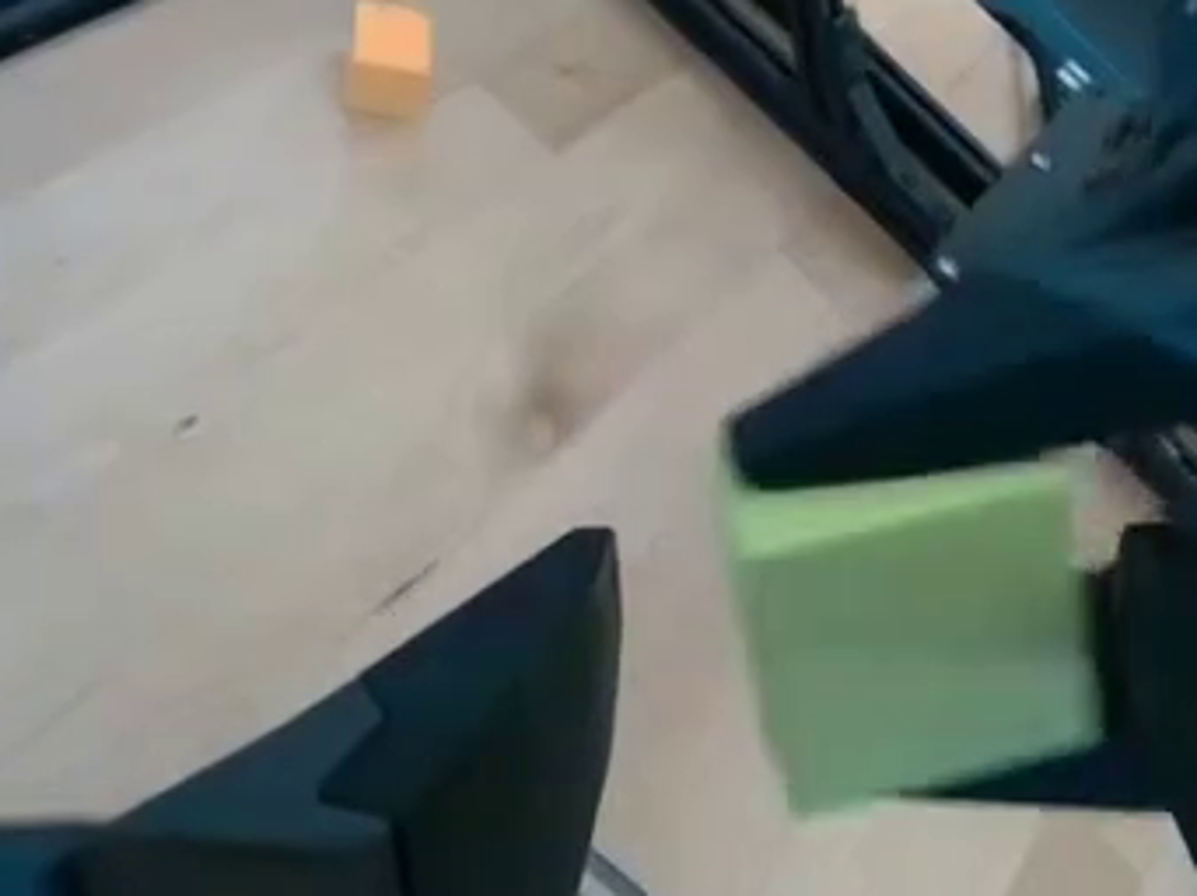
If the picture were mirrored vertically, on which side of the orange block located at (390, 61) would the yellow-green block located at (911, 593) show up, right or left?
right

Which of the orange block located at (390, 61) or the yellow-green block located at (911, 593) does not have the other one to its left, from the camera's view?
the orange block

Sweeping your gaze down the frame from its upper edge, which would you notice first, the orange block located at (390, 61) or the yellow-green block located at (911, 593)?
the orange block

